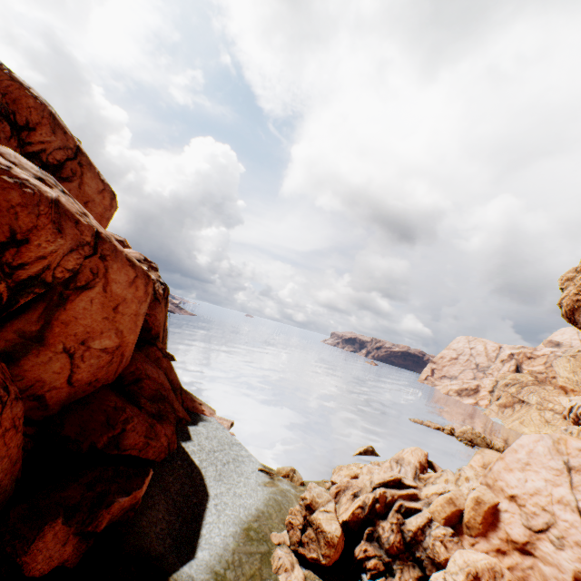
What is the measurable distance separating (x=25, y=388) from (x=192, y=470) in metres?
10.7

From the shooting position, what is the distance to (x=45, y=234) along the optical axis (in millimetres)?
13039

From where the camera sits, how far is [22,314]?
14273 mm

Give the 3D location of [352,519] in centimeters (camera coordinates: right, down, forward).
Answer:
(358, 1320, 1673)

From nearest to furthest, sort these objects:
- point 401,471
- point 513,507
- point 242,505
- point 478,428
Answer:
point 513,507 → point 242,505 → point 401,471 → point 478,428

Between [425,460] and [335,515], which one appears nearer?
[335,515]

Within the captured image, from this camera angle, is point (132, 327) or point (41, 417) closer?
point (41, 417)

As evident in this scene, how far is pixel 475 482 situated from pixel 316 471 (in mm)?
14611

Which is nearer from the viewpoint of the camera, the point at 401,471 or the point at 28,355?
the point at 28,355

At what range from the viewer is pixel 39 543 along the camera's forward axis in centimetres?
876

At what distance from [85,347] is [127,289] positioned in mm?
4811

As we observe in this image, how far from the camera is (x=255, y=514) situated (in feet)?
57.5

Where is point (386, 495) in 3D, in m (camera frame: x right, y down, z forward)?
(5.70, 12.18, 17.28)

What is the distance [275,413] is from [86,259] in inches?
1217

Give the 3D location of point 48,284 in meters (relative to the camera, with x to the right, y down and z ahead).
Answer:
(-11.69, -0.29, 14.04)

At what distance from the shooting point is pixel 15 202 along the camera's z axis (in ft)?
38.7

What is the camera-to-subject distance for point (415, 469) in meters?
20.2

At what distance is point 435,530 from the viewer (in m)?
15.3

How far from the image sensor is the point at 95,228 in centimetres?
1786

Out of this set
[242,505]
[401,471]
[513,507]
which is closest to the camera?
[513,507]

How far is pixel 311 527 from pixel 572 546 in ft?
37.9

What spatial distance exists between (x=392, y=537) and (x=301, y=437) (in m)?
19.0

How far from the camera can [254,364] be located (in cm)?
7000
